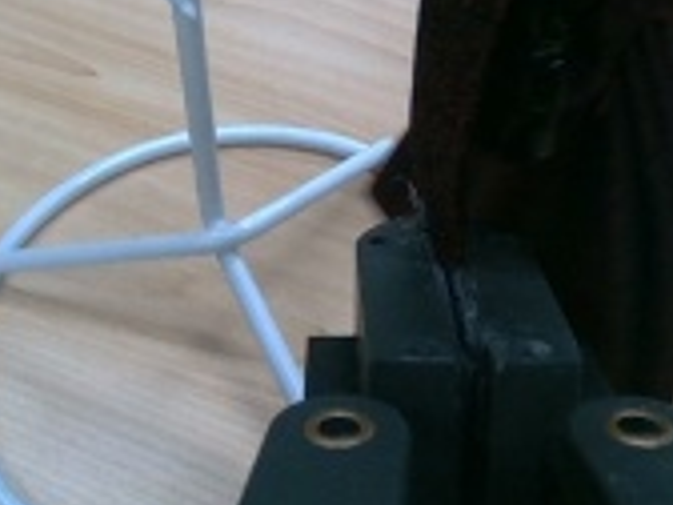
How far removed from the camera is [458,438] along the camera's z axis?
8.2 centimetres

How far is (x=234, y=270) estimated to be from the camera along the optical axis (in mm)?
197

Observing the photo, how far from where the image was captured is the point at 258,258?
231 millimetres

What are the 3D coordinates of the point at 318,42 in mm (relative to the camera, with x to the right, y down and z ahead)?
(-6, -70, 289)

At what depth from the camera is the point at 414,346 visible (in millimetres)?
82

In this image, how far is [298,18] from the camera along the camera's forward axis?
0.298 meters

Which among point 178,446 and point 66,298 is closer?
point 178,446

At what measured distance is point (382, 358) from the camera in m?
0.080

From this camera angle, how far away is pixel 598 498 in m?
0.066

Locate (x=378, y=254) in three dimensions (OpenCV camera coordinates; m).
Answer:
(0.005, 0.000, 0.106)

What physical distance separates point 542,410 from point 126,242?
147mm

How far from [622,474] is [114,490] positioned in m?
0.145

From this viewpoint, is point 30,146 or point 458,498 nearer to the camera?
point 458,498

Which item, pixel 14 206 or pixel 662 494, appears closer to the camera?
pixel 662 494

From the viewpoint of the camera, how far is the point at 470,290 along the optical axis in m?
0.092

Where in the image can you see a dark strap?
(562, 70)
